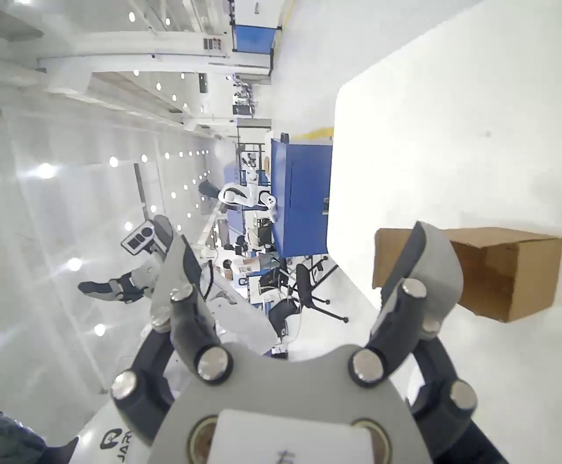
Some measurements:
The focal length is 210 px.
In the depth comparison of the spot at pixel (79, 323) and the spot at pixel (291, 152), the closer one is the spot at pixel (291, 152).
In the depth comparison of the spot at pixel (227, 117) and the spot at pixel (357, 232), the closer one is the spot at pixel (357, 232).
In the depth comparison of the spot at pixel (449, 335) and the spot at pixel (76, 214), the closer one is the spot at pixel (449, 335).
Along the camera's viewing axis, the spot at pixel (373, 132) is 53 centimeters out.
